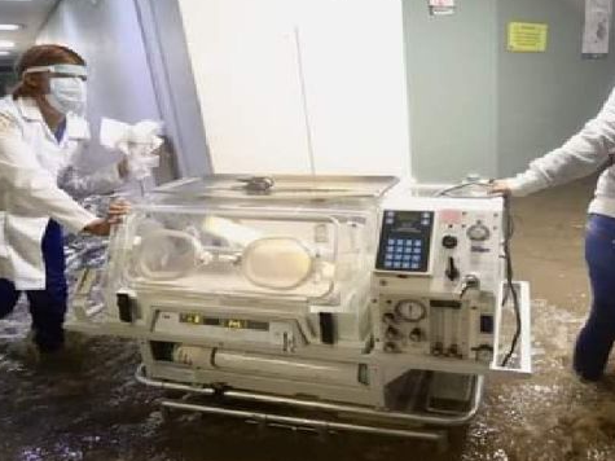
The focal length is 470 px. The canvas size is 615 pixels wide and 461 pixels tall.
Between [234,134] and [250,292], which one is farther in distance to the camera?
[234,134]

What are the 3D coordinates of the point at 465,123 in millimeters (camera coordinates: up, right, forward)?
(925, 1372, 3841)

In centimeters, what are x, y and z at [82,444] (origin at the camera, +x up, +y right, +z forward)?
(-79, -81, 194)

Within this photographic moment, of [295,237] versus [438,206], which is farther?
[295,237]

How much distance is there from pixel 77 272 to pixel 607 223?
11.4 feet

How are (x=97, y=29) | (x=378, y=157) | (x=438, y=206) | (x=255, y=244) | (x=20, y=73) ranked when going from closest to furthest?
1. (x=438, y=206)
2. (x=255, y=244)
3. (x=20, y=73)
4. (x=378, y=157)
5. (x=97, y=29)

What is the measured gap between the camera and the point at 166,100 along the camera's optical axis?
305 centimetres

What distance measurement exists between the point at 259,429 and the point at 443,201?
3.66 feet

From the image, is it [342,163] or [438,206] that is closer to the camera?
[438,206]

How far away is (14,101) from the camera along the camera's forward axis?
84.5 inches

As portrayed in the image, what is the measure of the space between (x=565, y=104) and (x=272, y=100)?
3316 mm

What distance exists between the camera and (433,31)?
3498 millimetres

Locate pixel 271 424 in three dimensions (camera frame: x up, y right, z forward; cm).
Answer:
(-71, -12, 178)

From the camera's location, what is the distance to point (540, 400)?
1.70 metres

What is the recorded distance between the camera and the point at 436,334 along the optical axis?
1.31 m

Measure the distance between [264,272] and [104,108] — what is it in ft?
13.6

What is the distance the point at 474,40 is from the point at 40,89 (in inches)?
119

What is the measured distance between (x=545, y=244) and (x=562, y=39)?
7.60ft

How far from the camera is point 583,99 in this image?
4524 mm

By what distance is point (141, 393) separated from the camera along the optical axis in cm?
220

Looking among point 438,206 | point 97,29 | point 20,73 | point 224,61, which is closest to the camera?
point 438,206

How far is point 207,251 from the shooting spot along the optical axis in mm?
1731

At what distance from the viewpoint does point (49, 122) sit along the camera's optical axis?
2.26 meters
